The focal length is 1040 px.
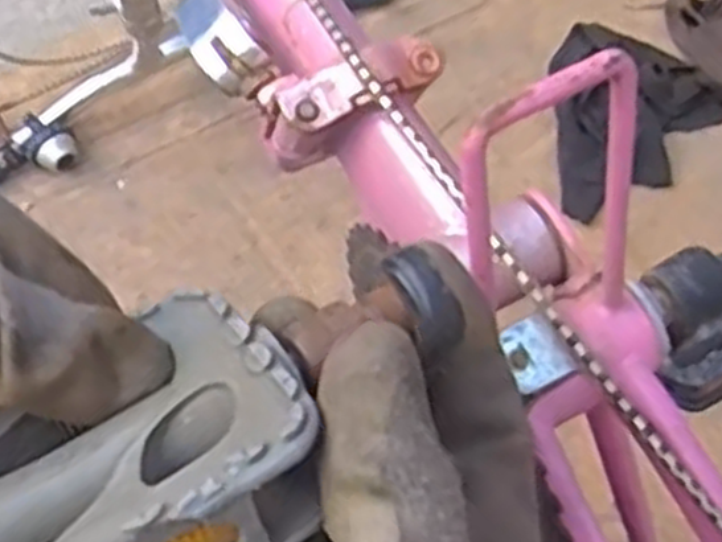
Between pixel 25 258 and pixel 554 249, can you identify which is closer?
pixel 25 258

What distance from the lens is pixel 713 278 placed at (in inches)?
15.04

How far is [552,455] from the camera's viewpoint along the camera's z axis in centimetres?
35.7

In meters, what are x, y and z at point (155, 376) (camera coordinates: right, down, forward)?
(-0.041, 0.021, 0.209)

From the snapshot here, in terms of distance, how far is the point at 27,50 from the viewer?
1.068 metres

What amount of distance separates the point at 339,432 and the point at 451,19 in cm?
94.1

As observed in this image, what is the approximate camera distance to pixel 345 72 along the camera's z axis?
16.03 inches

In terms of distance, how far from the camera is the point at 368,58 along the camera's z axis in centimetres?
40.8

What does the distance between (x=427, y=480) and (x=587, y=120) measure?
2.886 feet

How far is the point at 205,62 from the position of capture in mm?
446

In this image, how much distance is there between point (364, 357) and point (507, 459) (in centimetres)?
6.6

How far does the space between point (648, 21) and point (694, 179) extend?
0.633ft

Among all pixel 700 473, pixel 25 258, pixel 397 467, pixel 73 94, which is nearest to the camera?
pixel 397 467

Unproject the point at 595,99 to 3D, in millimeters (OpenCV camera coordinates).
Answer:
(237, -173, 1044)

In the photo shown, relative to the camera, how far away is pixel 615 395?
0.354 metres

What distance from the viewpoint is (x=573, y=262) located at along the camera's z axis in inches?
15.05

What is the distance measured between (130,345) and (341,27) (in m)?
0.260

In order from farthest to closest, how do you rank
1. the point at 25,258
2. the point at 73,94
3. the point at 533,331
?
1. the point at 73,94
2. the point at 533,331
3. the point at 25,258

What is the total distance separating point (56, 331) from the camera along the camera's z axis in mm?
197

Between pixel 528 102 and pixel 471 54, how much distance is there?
80.6 centimetres

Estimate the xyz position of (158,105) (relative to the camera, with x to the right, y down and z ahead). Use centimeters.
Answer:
(-19.8, -16.2, 102.7)

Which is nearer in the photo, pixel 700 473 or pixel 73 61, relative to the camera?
pixel 700 473

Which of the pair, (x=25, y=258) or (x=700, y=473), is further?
(x=700, y=473)
